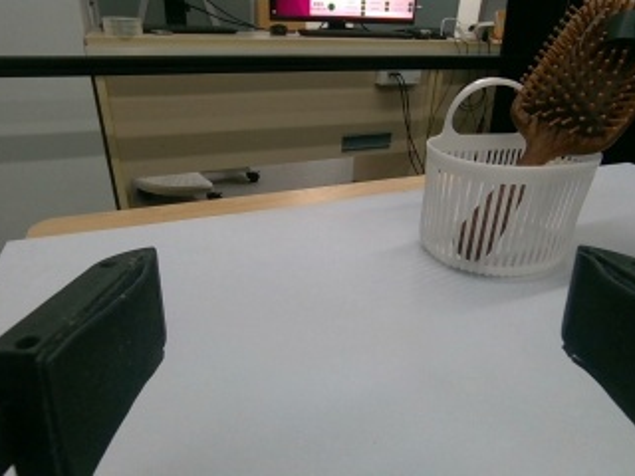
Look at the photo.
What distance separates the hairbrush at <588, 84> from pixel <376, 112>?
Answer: 133.4 cm
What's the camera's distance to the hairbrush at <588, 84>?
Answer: 31.4 cm or so.
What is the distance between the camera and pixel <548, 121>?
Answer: Estimated at 32.2 cm.
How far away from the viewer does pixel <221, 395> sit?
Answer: Looks like 23.1 cm.
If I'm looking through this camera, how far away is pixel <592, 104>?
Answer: Depth: 31.3 cm.
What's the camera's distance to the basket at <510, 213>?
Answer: The depth is 31.2 cm.
